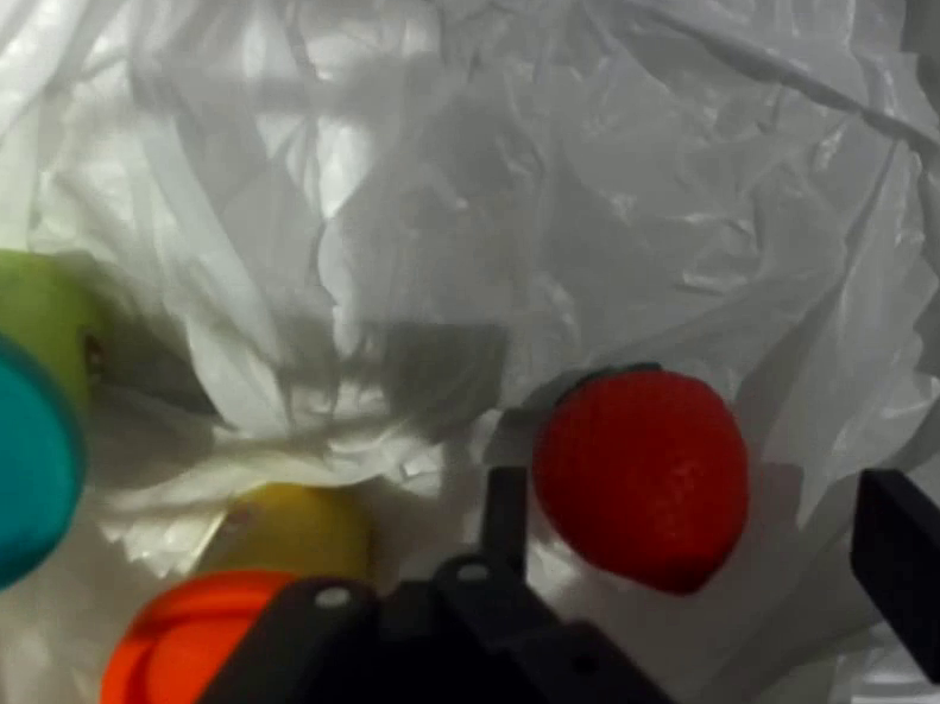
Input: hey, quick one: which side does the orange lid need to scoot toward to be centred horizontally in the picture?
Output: Right
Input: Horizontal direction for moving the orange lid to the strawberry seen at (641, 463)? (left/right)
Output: Right
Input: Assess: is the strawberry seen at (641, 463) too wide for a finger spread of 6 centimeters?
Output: No
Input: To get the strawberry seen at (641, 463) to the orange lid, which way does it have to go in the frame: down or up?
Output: Down
